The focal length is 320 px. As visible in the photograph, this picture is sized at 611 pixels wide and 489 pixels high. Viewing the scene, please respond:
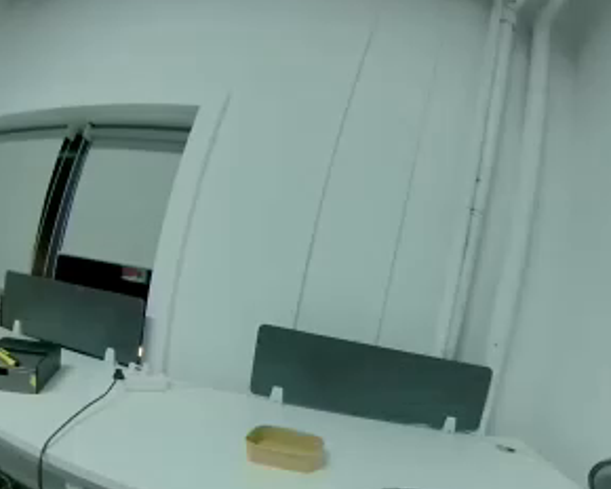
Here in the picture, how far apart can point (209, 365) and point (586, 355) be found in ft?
4.329

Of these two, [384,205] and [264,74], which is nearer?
[384,205]

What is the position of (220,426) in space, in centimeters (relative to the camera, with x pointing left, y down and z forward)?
(24.4, 45.3, 75.1)

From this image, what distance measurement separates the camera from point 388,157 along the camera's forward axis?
123.1 cm

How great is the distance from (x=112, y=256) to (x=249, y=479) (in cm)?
131.7

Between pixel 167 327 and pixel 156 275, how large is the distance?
198 millimetres

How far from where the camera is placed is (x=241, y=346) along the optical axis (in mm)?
1149

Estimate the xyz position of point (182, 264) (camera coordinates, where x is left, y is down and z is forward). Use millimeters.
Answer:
(466, 63, 1237)

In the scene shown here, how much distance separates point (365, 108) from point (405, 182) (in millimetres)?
351

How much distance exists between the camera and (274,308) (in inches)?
45.67

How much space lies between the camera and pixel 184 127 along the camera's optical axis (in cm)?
154.3

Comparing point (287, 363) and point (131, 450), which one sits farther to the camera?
point (287, 363)

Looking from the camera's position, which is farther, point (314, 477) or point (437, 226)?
point (437, 226)

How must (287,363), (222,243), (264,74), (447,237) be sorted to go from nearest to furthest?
(287,363) < (447,237) < (222,243) < (264,74)

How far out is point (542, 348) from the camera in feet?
3.014

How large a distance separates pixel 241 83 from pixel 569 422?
5.792 ft

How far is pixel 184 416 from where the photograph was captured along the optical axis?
2.557ft

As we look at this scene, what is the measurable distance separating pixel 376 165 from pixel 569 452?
121.6cm

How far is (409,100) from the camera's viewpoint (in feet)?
4.185

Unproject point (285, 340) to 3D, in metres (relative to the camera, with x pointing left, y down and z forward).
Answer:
(0.072, 0.303, 1.010)

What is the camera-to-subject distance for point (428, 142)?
4.025ft

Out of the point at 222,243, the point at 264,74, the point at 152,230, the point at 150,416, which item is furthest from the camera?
the point at 152,230

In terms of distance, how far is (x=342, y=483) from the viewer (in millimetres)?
528
